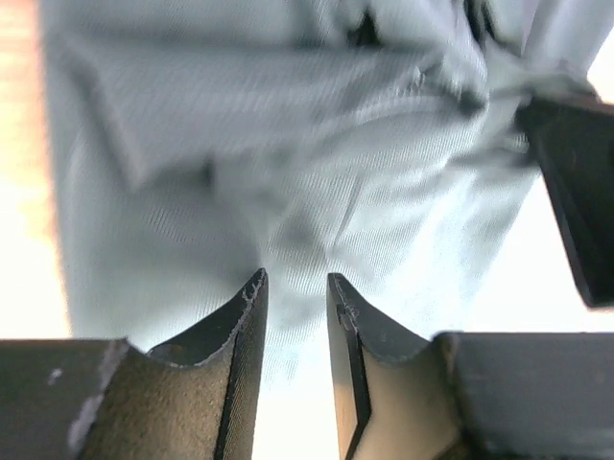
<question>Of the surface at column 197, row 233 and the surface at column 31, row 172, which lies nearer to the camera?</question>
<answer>The surface at column 31, row 172 is closer.</answer>
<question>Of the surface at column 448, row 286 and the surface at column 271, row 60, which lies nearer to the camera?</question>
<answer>The surface at column 271, row 60 is closer.</answer>
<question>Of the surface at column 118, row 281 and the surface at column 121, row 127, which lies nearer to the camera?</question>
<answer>The surface at column 121, row 127 is closer.</answer>
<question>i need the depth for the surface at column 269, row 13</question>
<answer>11 cm or so.</answer>
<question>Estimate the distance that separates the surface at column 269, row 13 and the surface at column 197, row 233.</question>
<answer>~7 cm</answer>
